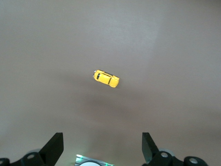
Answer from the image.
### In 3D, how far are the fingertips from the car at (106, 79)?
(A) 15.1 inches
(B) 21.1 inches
(A)

